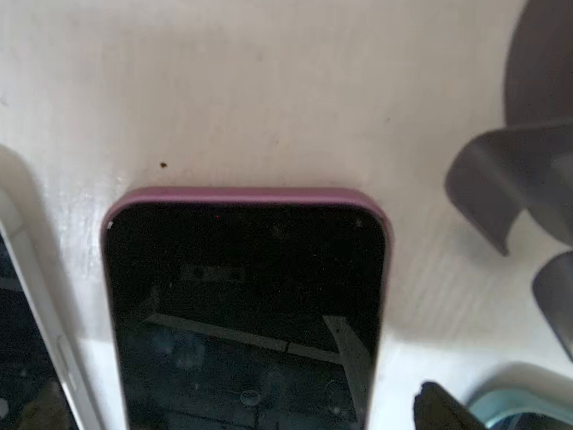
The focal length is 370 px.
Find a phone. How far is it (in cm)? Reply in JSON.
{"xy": [246, 277], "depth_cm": 9.9}
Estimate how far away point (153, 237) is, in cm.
9.5
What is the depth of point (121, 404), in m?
0.121
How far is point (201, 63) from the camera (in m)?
0.088
